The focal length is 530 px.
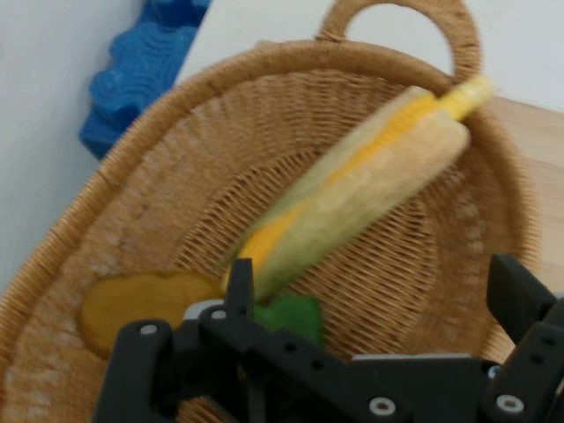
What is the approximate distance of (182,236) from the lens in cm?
39.0

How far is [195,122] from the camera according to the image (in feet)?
1.247

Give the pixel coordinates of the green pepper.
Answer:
(290, 315)

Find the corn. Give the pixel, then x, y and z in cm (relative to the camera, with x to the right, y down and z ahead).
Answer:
[369, 185], at (5.1, -1.5, 31.3)

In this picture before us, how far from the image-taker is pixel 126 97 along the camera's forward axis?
56.3 cm

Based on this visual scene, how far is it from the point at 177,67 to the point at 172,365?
47.9 cm

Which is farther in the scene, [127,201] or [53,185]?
[53,185]

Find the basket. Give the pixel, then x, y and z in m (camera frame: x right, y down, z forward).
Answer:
[219,80], at (-0.043, -0.090, 0.369)

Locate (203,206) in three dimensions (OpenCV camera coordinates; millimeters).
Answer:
(-59, -3, 398)

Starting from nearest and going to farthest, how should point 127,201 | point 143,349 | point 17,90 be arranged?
point 143,349 < point 127,201 < point 17,90

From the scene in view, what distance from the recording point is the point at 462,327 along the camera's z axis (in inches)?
12.83

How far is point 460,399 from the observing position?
0.343ft

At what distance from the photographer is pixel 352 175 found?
0.313 metres

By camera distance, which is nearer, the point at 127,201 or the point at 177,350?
the point at 177,350

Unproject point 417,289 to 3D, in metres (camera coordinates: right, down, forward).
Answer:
(0.089, 0.052, 0.352)

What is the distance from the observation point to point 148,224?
381mm

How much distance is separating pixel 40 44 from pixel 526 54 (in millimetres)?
445

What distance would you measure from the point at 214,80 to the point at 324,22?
0.083 metres

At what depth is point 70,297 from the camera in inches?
13.70

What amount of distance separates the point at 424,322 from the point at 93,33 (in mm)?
468
